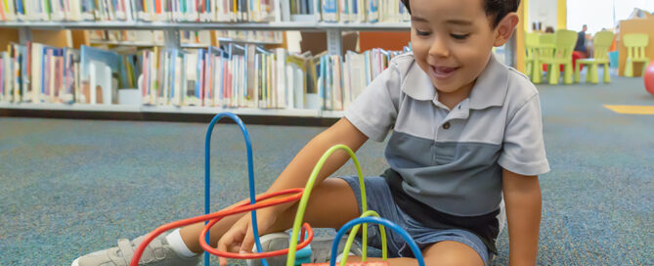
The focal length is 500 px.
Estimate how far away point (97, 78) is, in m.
2.500
